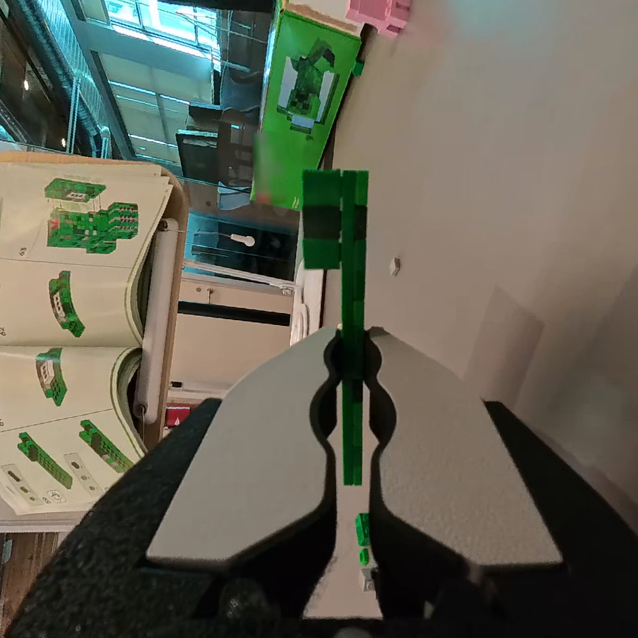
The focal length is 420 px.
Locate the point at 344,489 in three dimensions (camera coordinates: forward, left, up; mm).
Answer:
(296, -20, -126)

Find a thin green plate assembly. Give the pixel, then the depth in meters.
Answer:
(352, 272), 0.115 meters

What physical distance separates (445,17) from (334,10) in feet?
0.56

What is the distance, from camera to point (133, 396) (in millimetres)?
446

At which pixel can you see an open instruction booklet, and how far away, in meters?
(64, 326), 0.440 meters

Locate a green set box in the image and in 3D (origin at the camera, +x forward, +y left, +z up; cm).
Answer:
(303, 103), at (46.5, 1.2, 21.9)

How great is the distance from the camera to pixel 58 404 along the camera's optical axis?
403 mm

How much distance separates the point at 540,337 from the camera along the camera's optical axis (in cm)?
13.1

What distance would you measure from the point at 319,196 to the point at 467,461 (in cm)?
7.3

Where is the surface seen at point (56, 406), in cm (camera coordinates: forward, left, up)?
(40.4, 24.0, -8.4)

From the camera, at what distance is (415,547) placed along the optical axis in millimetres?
63

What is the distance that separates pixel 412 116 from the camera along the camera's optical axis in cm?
26.8

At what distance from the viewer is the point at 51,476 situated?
0.43 metres

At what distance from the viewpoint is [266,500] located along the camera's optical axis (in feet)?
0.23

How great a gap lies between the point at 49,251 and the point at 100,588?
483 mm

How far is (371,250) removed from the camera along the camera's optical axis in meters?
0.31

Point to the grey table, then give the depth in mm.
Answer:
[608, 130], 119 mm
